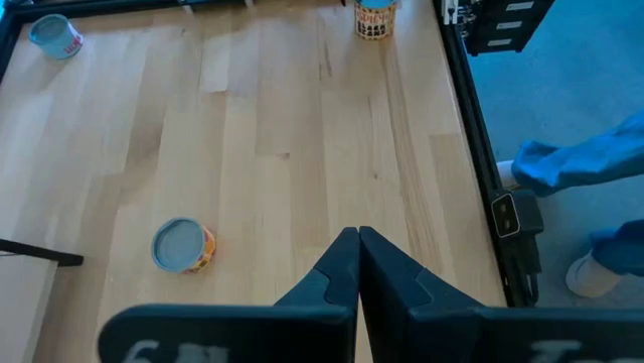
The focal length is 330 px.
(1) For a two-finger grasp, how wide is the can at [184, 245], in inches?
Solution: 2.8
